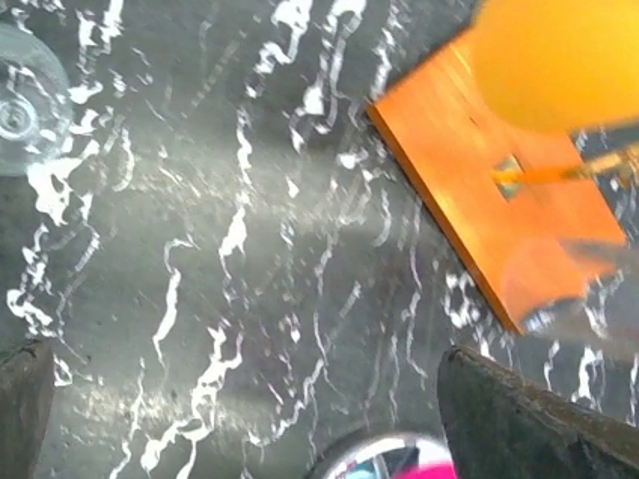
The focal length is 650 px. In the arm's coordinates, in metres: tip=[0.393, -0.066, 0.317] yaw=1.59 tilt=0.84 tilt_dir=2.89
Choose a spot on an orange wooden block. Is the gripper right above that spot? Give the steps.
Orange wooden block: at (449, 139)
Going straight down, the gripper lands at: (125, 270)
Error right in the image ≈ 0.228 m
Error up in the image ≈ 0.092 m
Image right, in the arm's axes = (cos(yaw), sin(yaw)) = (cos(1.59), sin(1.59)) = (-0.019, 1.000)
Image up, in the arm's axes = (-sin(yaw), cos(yaw)) = (-1.000, -0.019)
Move = error right · image right + error up · image up = 0.228 · (-0.019, 1.000) + 0.092 · (-1.000, -0.019) = (-0.096, 0.226) m
New position = tip + move = (0.393, -0.066) + (-0.096, 0.226) = (0.297, 0.160) m
Length of the move = √((-0.096)² + 0.226²) = 0.246 m
Lined up (within 0.02 m)? 0.246 ≥ 0.02, so no
